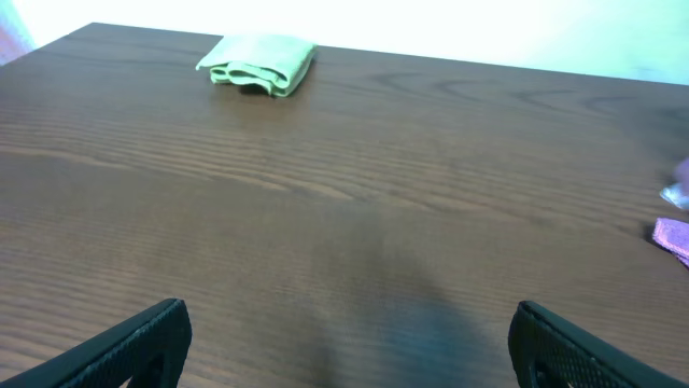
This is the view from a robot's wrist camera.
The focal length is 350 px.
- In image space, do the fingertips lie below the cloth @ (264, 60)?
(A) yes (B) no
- (A) yes
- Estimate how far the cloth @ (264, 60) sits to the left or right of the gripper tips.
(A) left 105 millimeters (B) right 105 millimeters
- (A) left 105 millimeters
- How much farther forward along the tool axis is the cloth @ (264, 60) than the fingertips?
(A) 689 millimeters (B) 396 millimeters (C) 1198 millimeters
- (B) 396 millimeters
